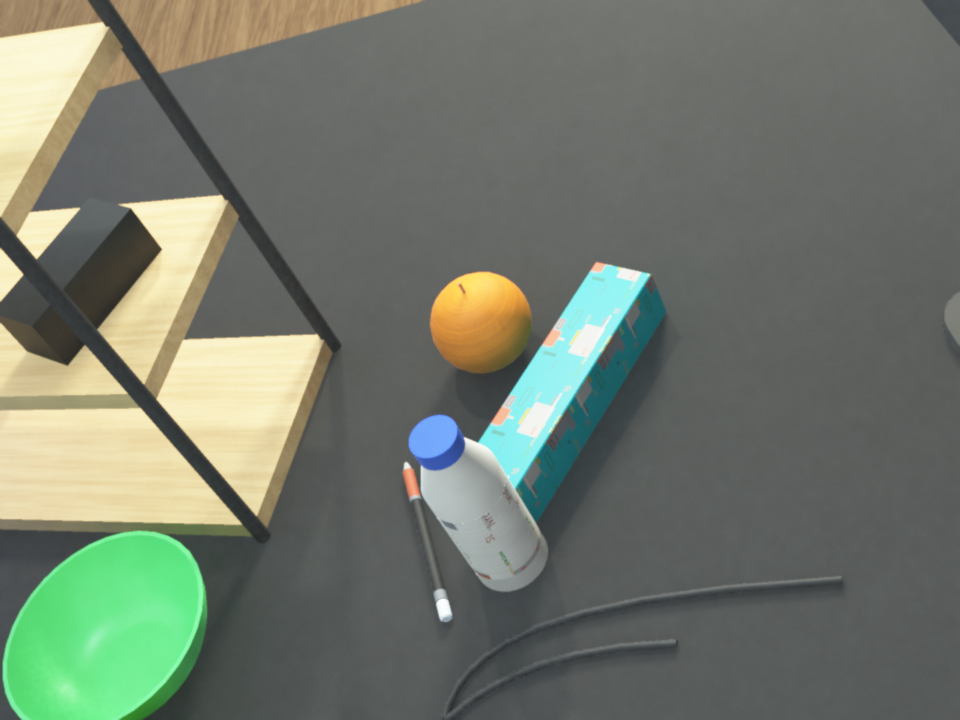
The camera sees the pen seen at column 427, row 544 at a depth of 959 millimeters.
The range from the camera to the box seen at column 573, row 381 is 956 millimeters.
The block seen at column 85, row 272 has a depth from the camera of 941 millimeters.
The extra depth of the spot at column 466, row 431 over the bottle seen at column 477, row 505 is 163 millimeters.
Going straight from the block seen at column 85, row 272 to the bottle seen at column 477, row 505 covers 301 millimeters.
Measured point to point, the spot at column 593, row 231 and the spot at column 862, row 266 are 208 millimeters apart.
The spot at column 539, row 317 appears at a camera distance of 1061 millimeters.
